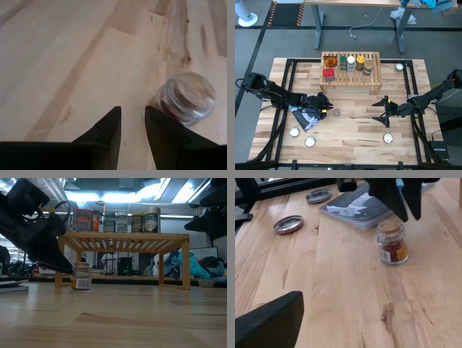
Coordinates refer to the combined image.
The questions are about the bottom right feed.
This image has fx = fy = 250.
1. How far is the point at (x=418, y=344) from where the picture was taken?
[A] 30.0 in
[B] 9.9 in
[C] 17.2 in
B
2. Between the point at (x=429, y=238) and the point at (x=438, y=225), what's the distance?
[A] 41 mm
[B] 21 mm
A
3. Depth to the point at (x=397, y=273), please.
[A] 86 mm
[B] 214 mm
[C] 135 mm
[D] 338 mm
D
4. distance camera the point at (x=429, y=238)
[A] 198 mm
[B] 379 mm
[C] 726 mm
B
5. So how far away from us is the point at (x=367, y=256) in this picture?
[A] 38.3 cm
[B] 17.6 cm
A
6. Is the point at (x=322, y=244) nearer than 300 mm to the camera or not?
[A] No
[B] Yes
A
